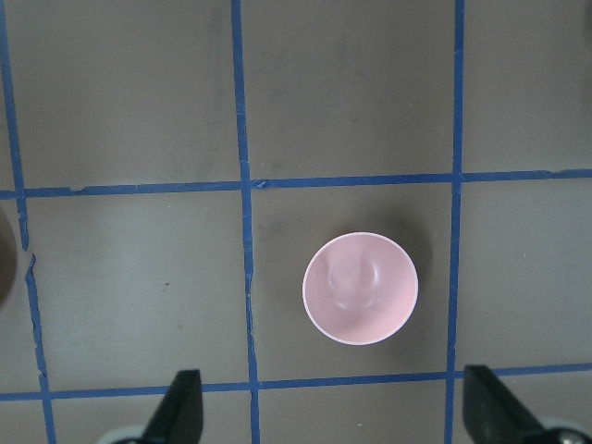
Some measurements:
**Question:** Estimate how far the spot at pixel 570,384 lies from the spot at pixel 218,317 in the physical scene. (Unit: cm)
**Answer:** roughly 43.8 cm

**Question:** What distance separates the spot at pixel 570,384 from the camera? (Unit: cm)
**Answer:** roughly 52.6 cm

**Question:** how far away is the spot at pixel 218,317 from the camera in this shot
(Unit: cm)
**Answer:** roughly 49.4 cm

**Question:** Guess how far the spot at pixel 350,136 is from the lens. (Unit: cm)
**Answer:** roughly 46.8 cm

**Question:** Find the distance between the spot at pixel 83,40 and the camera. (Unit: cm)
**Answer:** roughly 44.0 cm

